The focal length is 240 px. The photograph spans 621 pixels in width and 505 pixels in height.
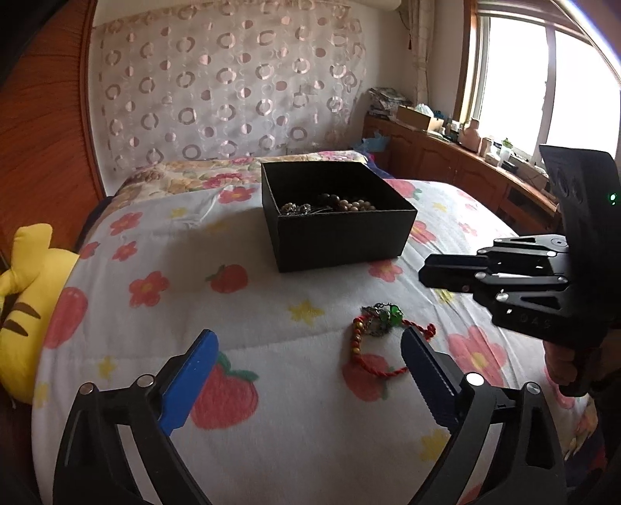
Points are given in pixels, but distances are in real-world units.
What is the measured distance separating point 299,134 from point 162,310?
6.900 feet

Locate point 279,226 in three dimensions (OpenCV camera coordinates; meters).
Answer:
(-0.023, -0.028, 0.173)

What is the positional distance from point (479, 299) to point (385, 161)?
6.464 feet

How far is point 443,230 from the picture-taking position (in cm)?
29.0

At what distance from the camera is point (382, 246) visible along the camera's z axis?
0.712 ft

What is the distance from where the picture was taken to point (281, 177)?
0.878ft

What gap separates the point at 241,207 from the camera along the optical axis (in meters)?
0.288

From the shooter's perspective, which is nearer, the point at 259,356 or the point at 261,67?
the point at 259,356

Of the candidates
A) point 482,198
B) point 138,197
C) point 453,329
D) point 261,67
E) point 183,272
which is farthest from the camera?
point 261,67

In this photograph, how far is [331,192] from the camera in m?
0.293

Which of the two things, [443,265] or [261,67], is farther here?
[261,67]

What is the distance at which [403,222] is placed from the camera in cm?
20.4

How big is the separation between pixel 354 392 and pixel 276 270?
122 mm

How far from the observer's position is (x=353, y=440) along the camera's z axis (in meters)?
0.109

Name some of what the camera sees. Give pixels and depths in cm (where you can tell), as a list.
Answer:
- cluttered wooden sideboard [466,155]: 113.6 cm
- sheer circle-patterned curtain [233,86]: 143.0 cm
- open black box [342,241]: 19.9 cm
- yellow striped plush toy [27,311]

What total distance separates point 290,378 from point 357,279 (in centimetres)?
10.5

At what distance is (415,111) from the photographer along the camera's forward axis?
1.422 metres

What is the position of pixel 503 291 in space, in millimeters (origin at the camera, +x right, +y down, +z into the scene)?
(116, 16, 108)
